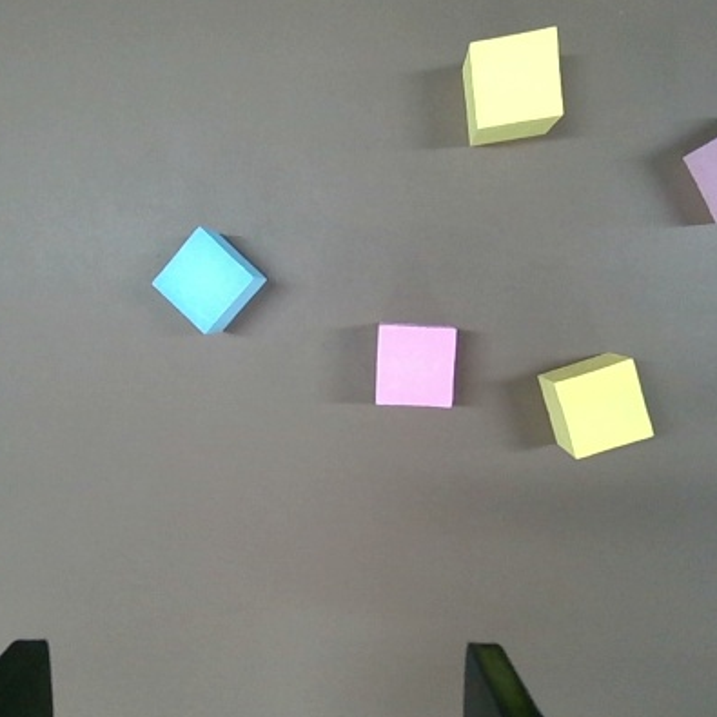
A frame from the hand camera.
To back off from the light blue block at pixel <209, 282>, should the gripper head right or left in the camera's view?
right

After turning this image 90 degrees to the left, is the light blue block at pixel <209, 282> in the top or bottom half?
bottom

